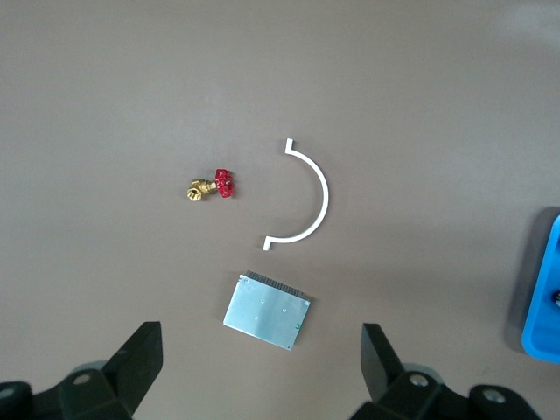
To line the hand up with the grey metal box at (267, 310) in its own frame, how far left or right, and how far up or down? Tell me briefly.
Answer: Shift 0.017 m left and 0.143 m down.
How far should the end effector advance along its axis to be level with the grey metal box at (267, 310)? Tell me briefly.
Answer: Something like 0.416 m.
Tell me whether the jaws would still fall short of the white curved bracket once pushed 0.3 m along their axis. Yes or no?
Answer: Yes.
